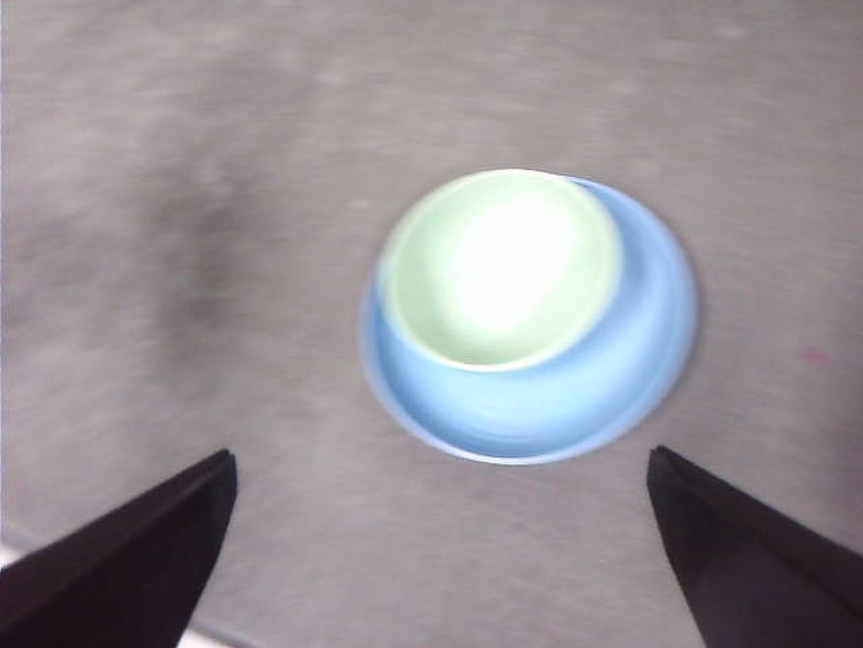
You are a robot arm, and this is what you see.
Which way does the blue plate located at column 553, row 411 have to go in the picture to reach the green bowl located at column 502, row 266? Up or down?
up
Going sideways, which direction moves the gripper away from the blue plate located at column 553, row 411: right or left?
left
Which way — left or right — should the gripper slide to line up with the green bowl located at column 502, row 266?
right
Would moving the gripper ahead by 20 cm carry its fingertips past the green bowl located at column 502, row 266? Write 1 for yes and 0 for no.
0
